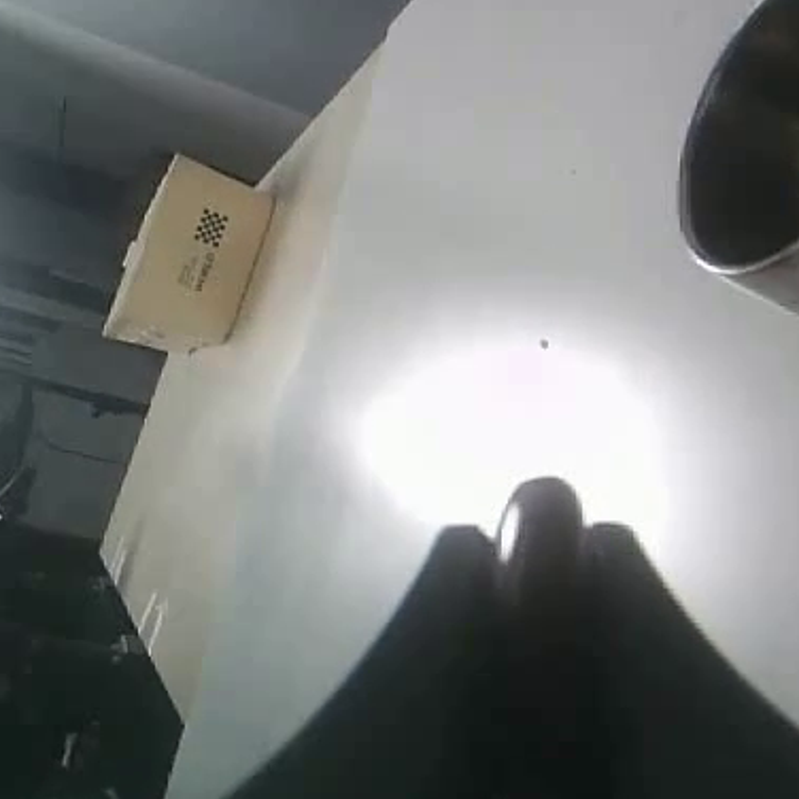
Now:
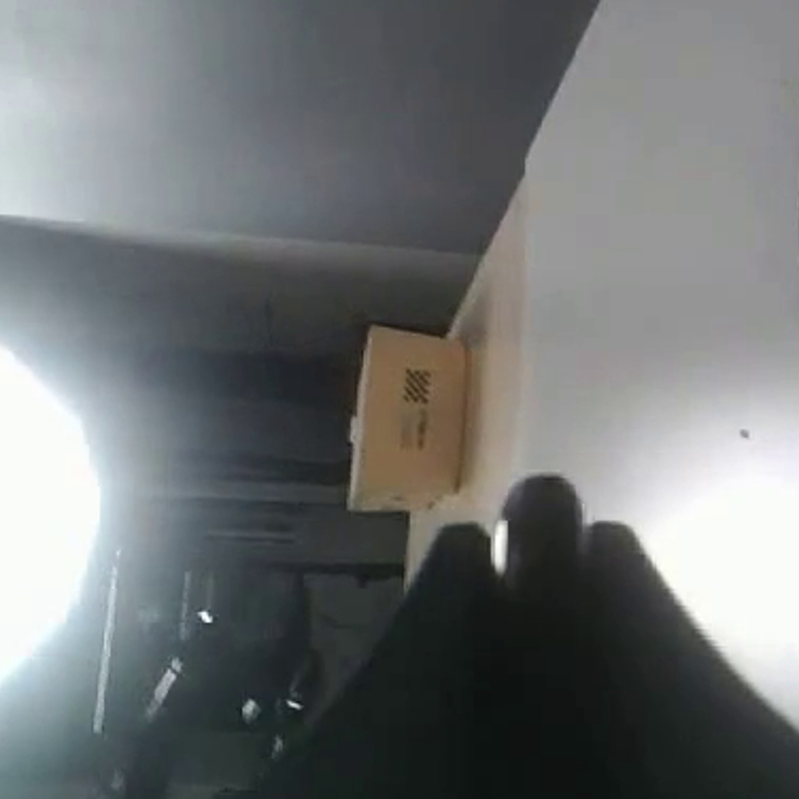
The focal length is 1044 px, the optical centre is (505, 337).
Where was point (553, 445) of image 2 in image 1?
[346, 319]
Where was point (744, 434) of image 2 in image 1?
[544, 344]
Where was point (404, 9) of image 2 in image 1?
out of view
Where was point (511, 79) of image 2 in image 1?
out of view
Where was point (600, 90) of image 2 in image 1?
out of view
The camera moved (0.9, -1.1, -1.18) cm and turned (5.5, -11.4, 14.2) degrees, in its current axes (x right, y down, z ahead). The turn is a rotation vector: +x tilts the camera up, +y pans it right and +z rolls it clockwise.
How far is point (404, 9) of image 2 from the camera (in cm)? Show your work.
In image 1: out of view, so can't triangulate
Depth by eye ≈ 124.7 cm
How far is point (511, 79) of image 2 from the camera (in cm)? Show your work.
In image 1: out of view, so can't triangulate
Depth by eye ≈ 139.6 cm
